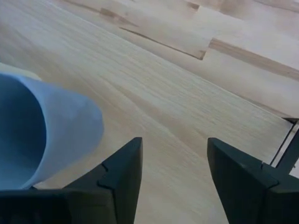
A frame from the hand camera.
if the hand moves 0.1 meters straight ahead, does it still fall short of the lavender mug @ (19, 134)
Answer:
Nope.
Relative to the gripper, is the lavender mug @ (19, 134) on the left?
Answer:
Yep.
